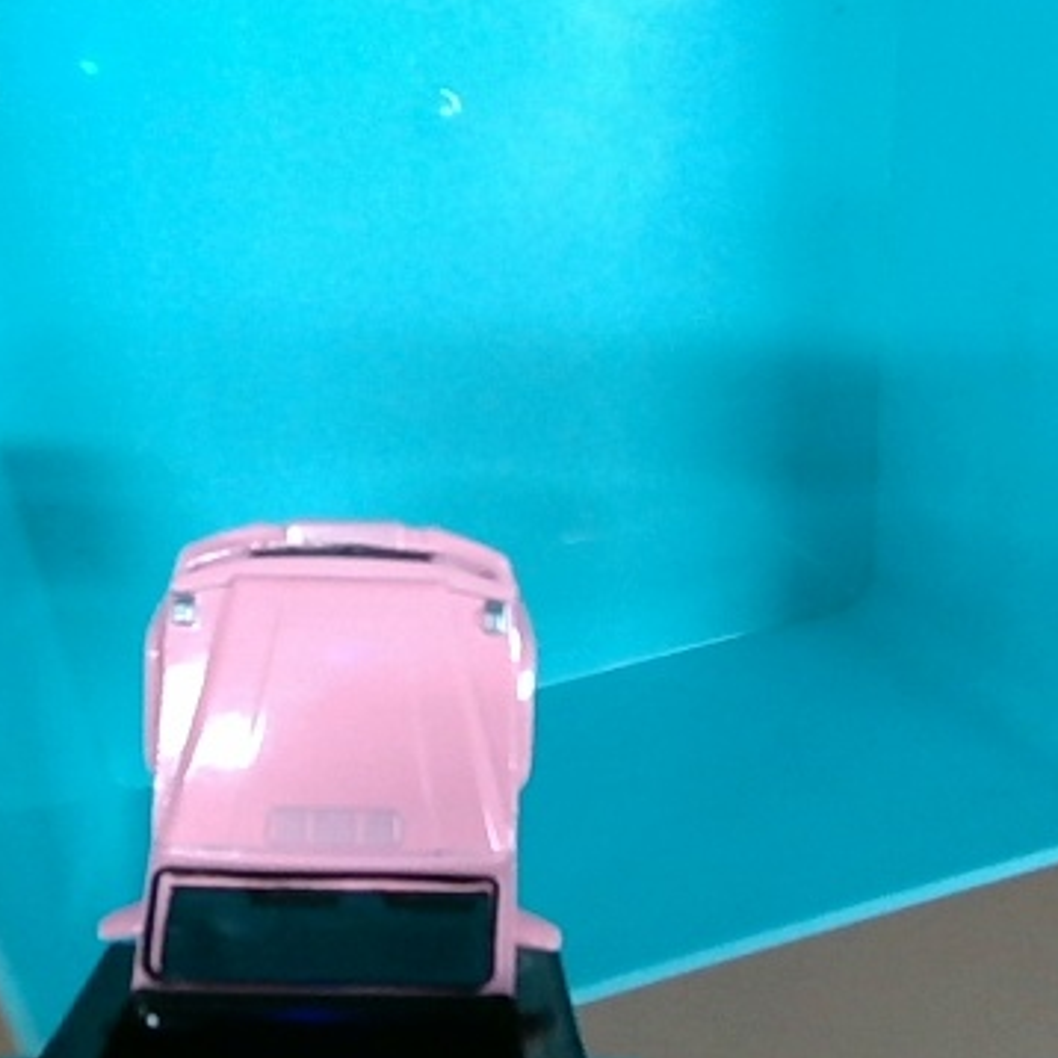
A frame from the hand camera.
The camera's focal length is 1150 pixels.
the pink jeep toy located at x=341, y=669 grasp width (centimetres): 4.9
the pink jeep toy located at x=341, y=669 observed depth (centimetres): 14.6
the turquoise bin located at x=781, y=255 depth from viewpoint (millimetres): 272
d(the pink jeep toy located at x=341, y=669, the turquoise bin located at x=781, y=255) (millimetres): 183
